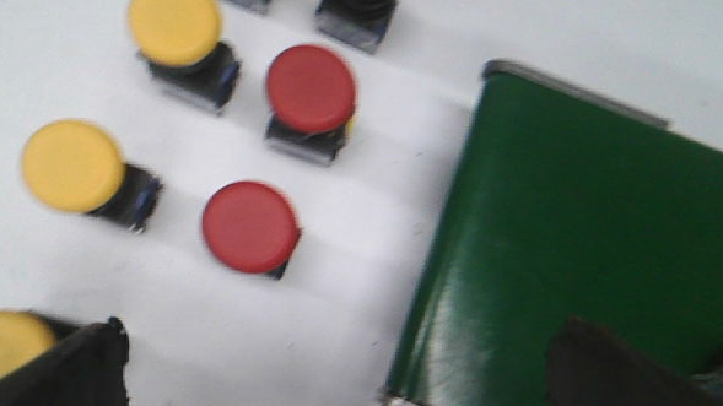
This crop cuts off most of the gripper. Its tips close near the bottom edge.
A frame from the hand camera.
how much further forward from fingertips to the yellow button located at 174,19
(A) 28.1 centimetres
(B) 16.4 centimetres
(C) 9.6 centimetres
B
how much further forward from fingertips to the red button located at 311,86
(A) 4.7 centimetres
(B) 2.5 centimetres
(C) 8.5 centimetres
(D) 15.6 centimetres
D
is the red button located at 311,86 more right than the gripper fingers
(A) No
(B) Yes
A
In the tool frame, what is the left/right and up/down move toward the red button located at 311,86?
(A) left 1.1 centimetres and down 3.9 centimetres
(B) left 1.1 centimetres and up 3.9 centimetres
B
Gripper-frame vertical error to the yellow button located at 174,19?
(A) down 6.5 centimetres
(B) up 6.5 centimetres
B
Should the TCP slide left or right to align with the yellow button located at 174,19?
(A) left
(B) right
A
